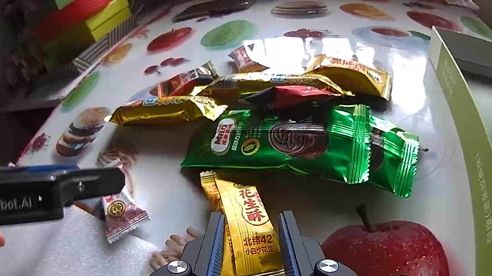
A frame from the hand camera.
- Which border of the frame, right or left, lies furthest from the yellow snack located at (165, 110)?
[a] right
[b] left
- a
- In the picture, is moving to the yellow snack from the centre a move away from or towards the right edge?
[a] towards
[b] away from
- b
